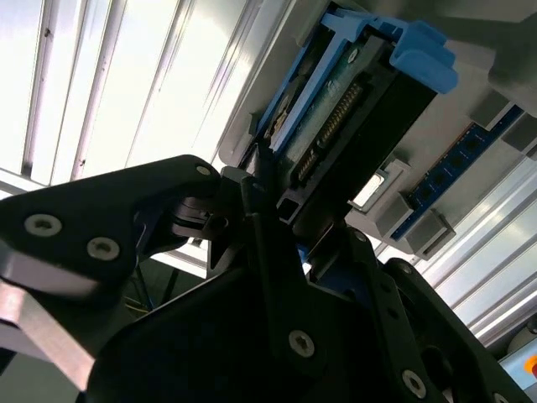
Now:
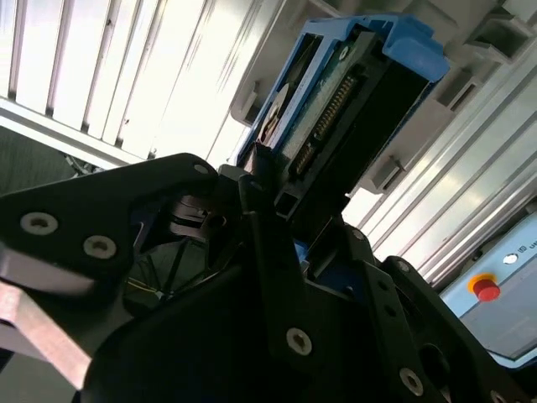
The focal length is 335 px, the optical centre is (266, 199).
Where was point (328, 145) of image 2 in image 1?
moved
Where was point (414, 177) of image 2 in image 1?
[461, 232]
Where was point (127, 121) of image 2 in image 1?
[82, 162]
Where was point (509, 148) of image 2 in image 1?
out of view
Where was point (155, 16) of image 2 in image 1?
[110, 23]
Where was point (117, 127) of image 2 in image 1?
[69, 169]
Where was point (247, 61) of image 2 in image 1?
[242, 85]
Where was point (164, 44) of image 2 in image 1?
[125, 63]
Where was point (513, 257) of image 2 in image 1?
out of view
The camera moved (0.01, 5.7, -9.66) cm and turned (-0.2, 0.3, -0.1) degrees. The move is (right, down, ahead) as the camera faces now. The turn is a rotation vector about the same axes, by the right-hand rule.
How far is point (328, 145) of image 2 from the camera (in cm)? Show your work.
In image 1: it moved, so can't triangulate
Depth: about 11.8 cm
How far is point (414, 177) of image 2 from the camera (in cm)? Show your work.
In image 1: (461, 232)
Lens distortion: small
With the camera's turn undone = (461, 232) rotated by (0.2, -0.3, 0.1) degrees = (459, 231)
Disparity in y = 231 - 177 = 54 px
Pixels from centre = 231 - 199 = 32 px
Depth = (focal length * move down - pixels from centre * move ahead) / disparity = (335 * 5.7 - 32 * (-9.66)) / 54 = (1909.5 - (-309.12)) / 54 = 2218.62 / 54 = 41.1 cm
